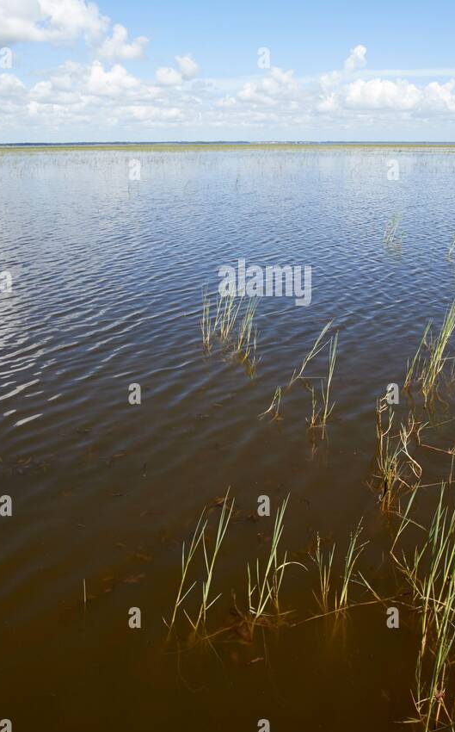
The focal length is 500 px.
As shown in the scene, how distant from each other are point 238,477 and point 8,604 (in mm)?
3319

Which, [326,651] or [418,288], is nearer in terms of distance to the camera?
[326,651]

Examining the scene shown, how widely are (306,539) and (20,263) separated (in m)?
17.1

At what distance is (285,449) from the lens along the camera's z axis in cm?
839

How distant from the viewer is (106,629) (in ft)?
18.5

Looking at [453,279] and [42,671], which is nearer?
[42,671]

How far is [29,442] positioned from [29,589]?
3053 mm

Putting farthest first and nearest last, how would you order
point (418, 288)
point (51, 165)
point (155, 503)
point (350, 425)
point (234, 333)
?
point (51, 165), point (418, 288), point (234, 333), point (350, 425), point (155, 503)

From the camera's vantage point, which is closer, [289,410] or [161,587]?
[161,587]

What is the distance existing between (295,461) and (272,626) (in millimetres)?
2885

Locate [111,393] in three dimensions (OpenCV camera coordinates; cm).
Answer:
(-228, 50, 1017)

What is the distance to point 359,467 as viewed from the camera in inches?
311

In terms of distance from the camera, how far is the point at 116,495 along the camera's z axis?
7486 mm

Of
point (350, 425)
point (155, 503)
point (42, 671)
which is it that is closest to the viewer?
point (42, 671)

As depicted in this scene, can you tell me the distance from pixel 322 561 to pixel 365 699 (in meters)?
1.56

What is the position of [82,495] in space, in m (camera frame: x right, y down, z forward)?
(-2.06, 1.83, 7.52)

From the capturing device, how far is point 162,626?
5647mm

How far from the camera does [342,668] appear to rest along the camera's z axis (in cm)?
512

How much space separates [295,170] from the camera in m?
61.4

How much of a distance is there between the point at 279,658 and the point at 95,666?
1827 mm

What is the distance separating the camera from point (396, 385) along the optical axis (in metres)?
10.1

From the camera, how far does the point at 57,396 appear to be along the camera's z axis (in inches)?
396

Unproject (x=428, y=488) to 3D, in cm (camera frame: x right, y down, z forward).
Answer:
(301, 180, 735)
